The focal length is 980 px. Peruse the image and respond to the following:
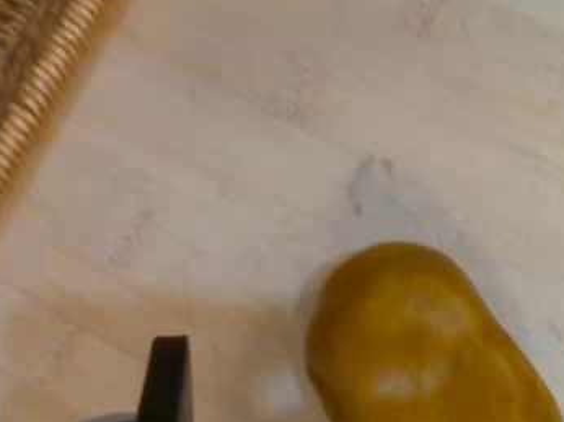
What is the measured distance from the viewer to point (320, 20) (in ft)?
1.17

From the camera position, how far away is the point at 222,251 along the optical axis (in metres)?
0.35

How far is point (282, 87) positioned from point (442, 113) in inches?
2.24

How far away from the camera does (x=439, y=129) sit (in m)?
0.35

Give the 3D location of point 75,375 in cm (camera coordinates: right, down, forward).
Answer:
(-7.2, 5.8, 34.2)

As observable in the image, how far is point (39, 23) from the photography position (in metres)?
0.34

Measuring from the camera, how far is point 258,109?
0.35 metres

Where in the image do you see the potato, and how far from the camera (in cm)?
(436, 382), 28.6 cm

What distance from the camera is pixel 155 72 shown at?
0.36 meters

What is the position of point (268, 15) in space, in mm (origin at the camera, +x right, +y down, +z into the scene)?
(-5, -71, 357)

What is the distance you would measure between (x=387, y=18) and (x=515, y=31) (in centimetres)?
4.4

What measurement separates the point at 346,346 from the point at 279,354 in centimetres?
5.1

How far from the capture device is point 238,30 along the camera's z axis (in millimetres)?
357

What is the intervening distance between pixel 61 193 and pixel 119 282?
1.56 inches

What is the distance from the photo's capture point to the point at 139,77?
1.172 ft

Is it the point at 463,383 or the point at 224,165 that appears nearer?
the point at 463,383
